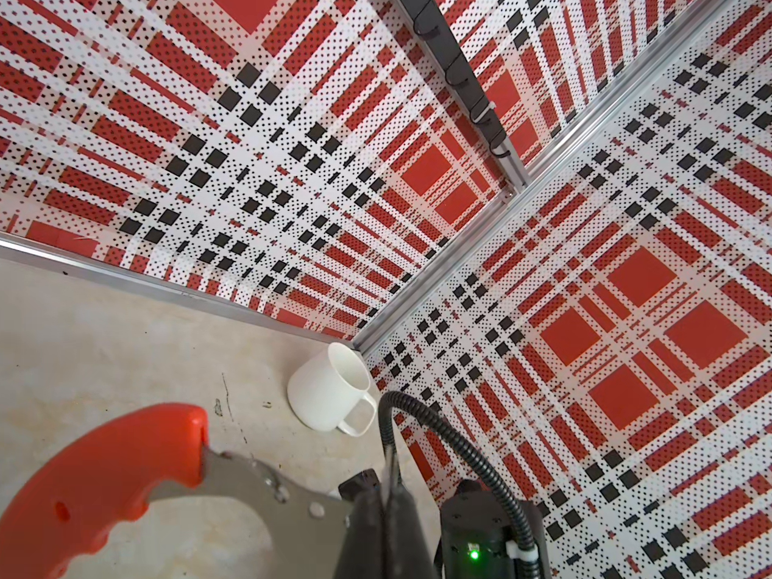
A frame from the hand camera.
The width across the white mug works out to 0.112 m.
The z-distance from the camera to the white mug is 0.546 m.
